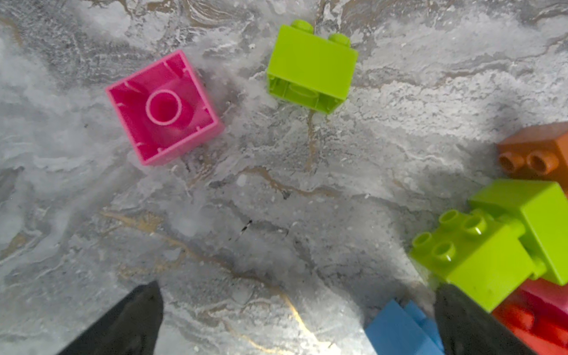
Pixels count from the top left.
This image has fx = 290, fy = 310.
1. how far the spot at (x=286, y=326) from the spot at (x=539, y=139)
I need it in centimetres. Number only.
13
2. how far the spot at (x=106, y=289) from the spot at (x=342, y=51)
I need it in centimetres. Number only.
14
3. how far the spot at (x=73, y=39) from the spot at (x=488, y=238)
I need it in centimetres. Number only.
19
4. The spot at (x=488, y=238) and the spot at (x=73, y=39): which is further from the camera?
spot at (x=73, y=39)
